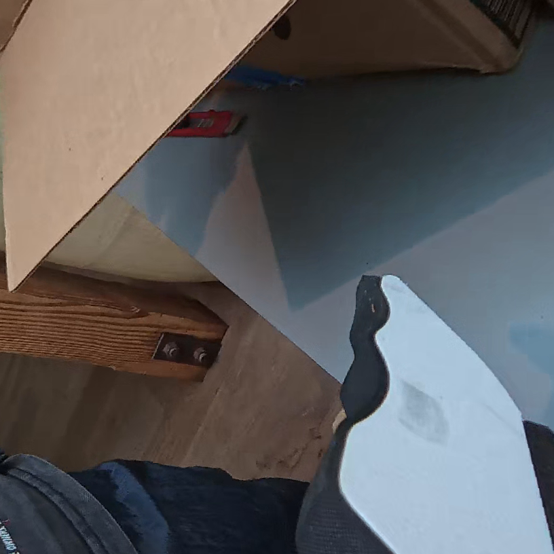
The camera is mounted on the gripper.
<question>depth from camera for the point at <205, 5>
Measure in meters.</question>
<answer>It's about 0.215 meters away.</answer>
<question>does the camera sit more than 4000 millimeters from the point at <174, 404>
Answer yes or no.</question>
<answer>no</answer>
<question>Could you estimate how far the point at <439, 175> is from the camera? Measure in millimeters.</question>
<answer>I'd estimate 378 millimeters.</answer>
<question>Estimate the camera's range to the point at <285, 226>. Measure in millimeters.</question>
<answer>458 millimeters, roughly.</answer>
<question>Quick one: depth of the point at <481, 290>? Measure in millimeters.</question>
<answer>It's 343 millimeters away.</answer>
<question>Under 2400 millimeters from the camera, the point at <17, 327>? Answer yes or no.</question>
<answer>yes</answer>
